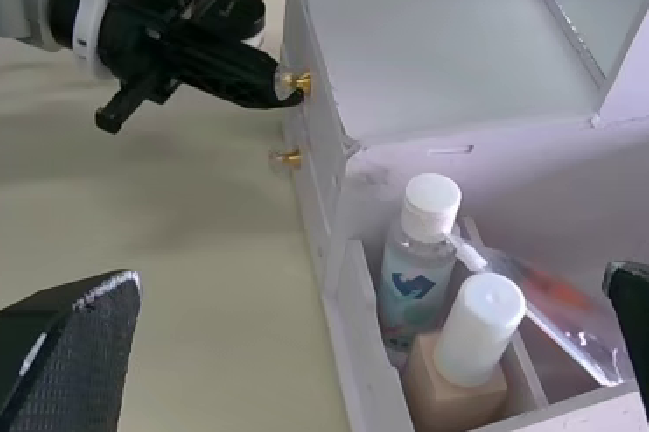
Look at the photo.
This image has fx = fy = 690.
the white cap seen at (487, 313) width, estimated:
23 mm
